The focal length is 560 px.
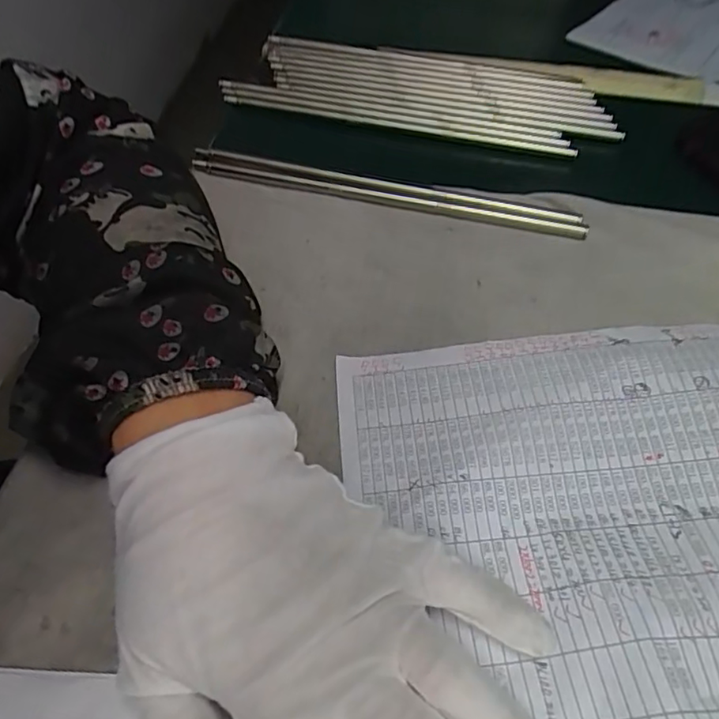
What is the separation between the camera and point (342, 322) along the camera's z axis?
0.269 meters

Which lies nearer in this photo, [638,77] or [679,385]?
[679,385]

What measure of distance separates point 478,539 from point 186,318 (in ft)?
0.440

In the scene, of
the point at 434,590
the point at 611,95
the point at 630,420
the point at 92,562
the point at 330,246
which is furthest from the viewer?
the point at 611,95

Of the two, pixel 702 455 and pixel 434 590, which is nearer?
pixel 434 590

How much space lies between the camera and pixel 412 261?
0.289 m

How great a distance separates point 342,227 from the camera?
310 millimetres

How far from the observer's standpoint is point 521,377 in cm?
24.1

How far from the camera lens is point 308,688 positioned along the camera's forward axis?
0.524 ft

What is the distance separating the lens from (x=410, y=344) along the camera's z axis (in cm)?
26.0

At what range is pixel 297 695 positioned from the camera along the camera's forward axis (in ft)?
0.522

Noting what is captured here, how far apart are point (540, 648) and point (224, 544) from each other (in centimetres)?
10.8

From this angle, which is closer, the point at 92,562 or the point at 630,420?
the point at 92,562

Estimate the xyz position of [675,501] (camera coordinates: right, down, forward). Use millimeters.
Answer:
(122, 55, 216)

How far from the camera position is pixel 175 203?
9.44 inches

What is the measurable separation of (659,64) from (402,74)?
0.194m

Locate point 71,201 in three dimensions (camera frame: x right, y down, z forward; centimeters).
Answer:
(-11.8, -6.5, 23.0)

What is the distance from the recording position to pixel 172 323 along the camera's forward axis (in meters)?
0.187

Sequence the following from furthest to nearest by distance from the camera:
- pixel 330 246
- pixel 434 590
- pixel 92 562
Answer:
pixel 330 246
pixel 92 562
pixel 434 590

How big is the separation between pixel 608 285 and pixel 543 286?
0.113 feet

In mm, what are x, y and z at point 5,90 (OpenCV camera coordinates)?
(-147, -112, 233)

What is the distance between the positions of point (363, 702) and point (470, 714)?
3.3 centimetres

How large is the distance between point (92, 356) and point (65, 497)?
0.074 meters
